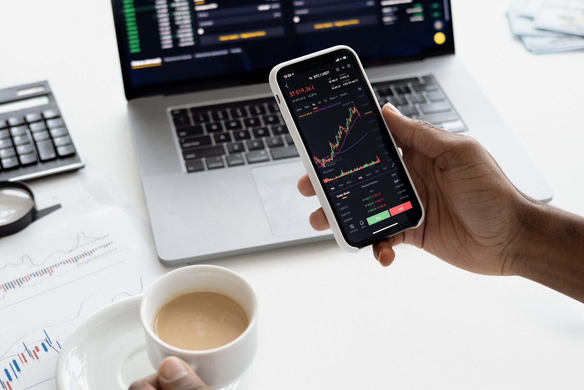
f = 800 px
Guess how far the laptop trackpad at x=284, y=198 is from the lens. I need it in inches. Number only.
26.7
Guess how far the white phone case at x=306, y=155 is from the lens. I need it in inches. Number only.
24.0
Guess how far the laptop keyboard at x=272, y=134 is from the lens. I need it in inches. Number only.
29.0
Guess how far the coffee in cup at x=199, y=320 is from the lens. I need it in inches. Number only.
21.4
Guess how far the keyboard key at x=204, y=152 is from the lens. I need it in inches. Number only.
28.2
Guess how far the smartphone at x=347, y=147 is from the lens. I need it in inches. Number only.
24.5
